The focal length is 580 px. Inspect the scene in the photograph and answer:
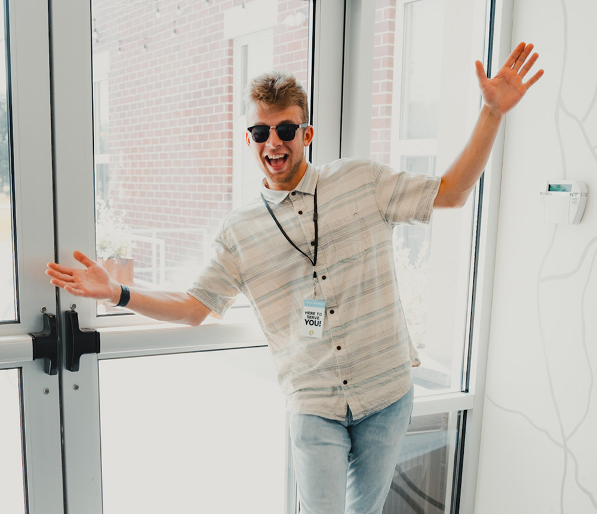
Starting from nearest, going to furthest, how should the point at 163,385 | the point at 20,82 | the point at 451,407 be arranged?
the point at 20,82 → the point at 163,385 → the point at 451,407

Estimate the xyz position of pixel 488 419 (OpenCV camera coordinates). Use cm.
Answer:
(81, 69, 247)

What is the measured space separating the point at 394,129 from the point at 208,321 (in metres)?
1.06

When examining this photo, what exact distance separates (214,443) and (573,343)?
1363 mm

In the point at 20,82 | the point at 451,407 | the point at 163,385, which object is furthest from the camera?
the point at 451,407

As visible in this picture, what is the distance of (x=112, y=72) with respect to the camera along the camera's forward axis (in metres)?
1.85

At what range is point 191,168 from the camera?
203cm

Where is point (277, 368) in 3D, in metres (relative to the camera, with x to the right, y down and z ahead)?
(-0.07, 0.35, 1.83)

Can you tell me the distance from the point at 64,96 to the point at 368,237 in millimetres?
1009

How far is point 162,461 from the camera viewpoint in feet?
6.84

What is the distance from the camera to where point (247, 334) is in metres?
2.06

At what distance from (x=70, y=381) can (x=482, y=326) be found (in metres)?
1.62

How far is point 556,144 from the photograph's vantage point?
6.98 ft

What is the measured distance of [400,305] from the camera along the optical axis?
1.80 m

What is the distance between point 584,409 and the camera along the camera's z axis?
6.70 feet

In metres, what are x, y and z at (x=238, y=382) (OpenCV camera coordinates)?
(-0.23, 0.48, 2.18)

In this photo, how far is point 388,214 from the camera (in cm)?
176

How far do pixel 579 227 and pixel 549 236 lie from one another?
0.44 feet

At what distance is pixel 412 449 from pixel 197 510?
37.1 inches

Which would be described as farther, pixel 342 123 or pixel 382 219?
pixel 342 123

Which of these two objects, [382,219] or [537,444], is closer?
[382,219]

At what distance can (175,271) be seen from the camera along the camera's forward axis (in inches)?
80.6
